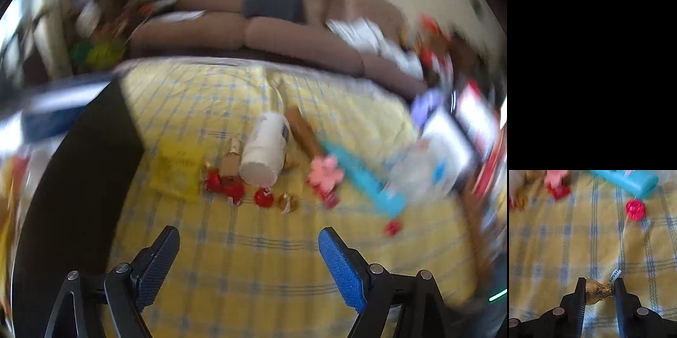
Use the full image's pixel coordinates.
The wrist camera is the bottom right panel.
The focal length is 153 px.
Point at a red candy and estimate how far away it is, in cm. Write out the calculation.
Location: (635, 210)
Edges: (633, 198), (638, 221)
Apparent span = √((638 - 633)² + (221 - 198)²) = 24 px
Actual span ≈ 2.5 cm
Depth = focal length × actual span / apparent span = 153 × 2.5 / 24 = 15.9 cm
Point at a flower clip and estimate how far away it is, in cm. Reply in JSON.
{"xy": [556, 173], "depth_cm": 19.5}
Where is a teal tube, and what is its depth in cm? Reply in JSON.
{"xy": [613, 170], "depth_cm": 17.2}
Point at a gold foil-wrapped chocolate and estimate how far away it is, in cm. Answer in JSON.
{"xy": [597, 291], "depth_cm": 12.0}
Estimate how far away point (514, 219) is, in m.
0.190
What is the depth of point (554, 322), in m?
0.068
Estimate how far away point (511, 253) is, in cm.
16.6
